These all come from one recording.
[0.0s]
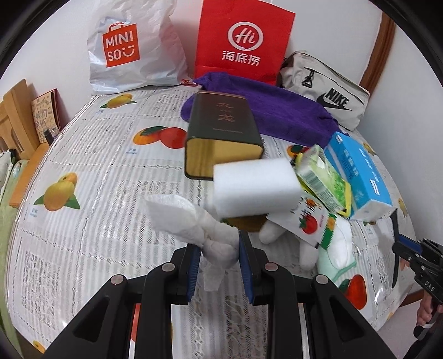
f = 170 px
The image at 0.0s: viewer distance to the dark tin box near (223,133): 15.9 centimetres
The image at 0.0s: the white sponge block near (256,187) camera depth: 14.3 centimetres
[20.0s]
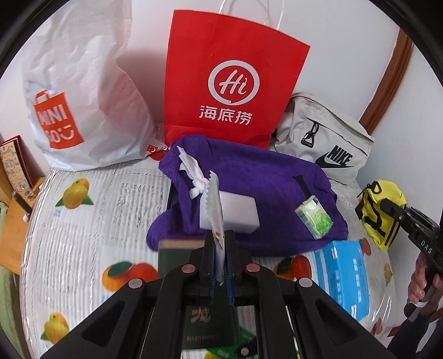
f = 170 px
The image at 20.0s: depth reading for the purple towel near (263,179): 33.8 centimetres
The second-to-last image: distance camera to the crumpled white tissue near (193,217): 10.9 centimetres
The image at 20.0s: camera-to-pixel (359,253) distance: 21.2 centimetres
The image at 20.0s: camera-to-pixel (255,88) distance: 24.5 centimetres
